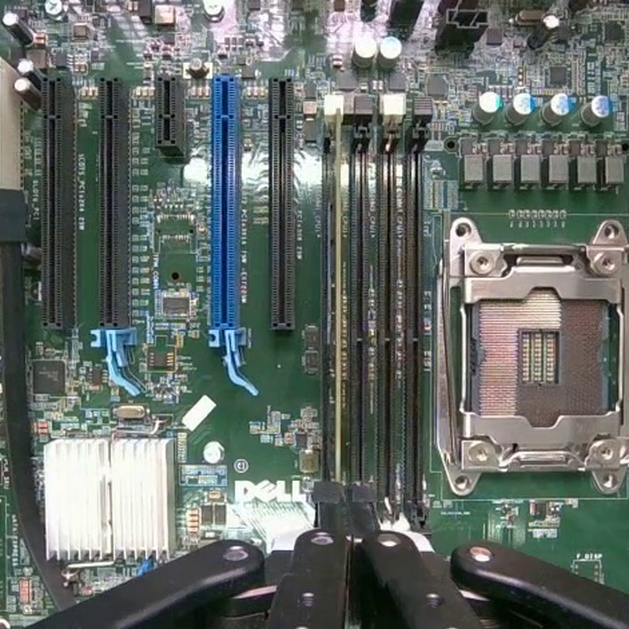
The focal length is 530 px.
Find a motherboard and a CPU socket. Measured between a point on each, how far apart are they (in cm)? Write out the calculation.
Motherboard: at (330, 247), depth ≈ 19.1 cm
CPU socket: at (537, 346), depth ≈ 19.3 cm
Difference across the image ≈ 8.5 cm
Depth difference = 19.3 − 19.1 = 0.2 cm
Straight-line distance = √(difference across the image² + depth difference²) = √(8.5² + 0.2²) = 8.5 cm
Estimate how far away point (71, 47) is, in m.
0.193
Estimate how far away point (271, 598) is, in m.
0.096
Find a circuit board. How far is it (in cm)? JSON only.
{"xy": [262, 424], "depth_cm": 19.4}
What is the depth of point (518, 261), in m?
0.193
